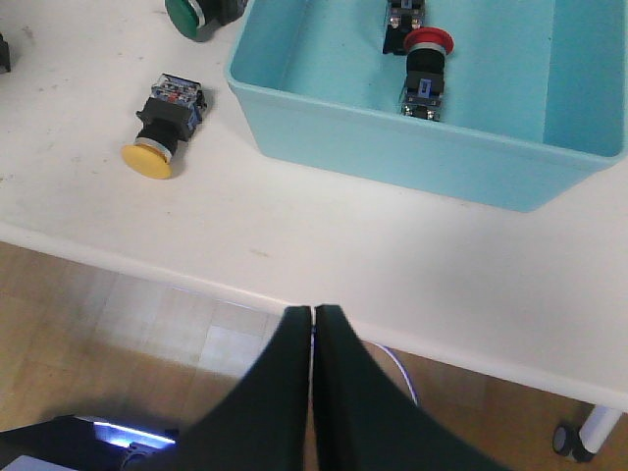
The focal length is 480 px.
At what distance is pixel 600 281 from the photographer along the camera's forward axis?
352 millimetres

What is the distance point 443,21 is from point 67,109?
1.078ft

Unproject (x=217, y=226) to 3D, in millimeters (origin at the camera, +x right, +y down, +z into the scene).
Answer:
(-71, 2, 366)

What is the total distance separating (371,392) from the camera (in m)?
0.076

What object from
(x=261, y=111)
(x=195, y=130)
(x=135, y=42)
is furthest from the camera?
(x=135, y=42)

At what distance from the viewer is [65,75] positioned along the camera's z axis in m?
0.412

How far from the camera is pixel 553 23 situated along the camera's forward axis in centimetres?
42.4

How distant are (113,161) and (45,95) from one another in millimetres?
88

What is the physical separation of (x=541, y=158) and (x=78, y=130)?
34.3 cm

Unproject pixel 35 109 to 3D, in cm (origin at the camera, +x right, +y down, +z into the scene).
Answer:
(-22.6, -9.4, 40.0)

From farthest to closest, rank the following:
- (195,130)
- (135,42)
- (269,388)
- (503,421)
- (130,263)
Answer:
(503,421)
(135,42)
(195,130)
(130,263)
(269,388)

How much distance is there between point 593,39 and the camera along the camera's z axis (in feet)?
1.126

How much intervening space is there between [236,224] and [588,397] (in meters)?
0.270

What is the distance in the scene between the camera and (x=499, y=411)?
100.5cm

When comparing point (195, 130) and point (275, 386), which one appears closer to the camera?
point (275, 386)

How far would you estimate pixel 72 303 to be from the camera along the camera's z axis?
107.4 centimetres

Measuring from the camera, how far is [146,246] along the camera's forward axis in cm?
35.9

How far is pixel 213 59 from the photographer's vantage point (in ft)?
1.379

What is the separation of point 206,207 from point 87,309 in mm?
835

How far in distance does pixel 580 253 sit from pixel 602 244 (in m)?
0.019

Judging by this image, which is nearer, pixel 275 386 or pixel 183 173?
pixel 275 386

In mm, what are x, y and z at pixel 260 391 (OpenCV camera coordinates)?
(-8, 26, 76)
